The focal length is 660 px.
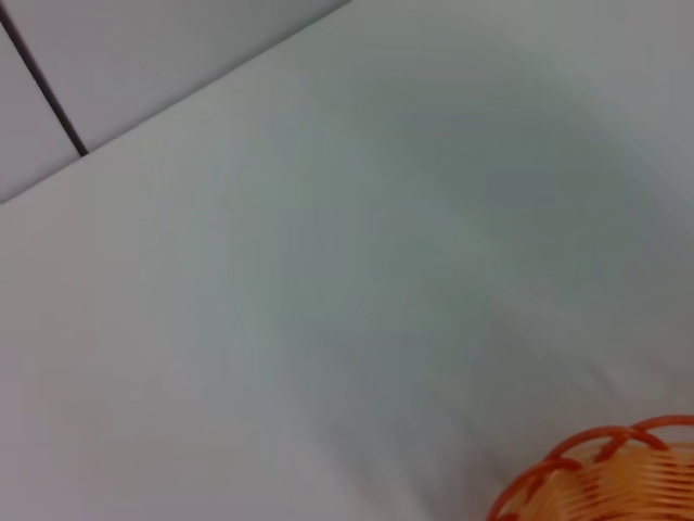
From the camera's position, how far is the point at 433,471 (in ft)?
0.80

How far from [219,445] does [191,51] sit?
0.17 metres

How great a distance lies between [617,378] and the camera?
25.7cm

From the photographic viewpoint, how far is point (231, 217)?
0.945 ft

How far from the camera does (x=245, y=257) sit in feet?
0.92

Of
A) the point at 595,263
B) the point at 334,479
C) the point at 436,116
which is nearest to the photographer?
the point at 334,479

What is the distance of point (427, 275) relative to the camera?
27.6 centimetres

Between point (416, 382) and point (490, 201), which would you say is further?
point (490, 201)

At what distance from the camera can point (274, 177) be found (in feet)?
0.97

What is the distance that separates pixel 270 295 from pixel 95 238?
80 mm

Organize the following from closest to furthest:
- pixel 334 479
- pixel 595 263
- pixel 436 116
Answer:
pixel 334 479 < pixel 595 263 < pixel 436 116

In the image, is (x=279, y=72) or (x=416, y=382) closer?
(x=416, y=382)

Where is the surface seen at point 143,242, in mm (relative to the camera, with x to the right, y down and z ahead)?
(-83, -9, 283)

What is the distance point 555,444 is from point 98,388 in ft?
0.57

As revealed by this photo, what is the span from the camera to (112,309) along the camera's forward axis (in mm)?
271

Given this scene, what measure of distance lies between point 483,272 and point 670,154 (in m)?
0.11

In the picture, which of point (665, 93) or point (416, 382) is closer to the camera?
point (416, 382)

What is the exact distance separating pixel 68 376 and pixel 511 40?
0.26 metres

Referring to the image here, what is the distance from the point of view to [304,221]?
287 mm

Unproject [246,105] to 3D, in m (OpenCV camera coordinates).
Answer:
(-0.044, -0.075, 0.313)

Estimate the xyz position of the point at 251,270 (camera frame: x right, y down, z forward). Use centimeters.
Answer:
(-3.7, 0.3, 27.7)

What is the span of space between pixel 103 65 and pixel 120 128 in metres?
0.04

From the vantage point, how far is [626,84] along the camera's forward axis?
1.041ft
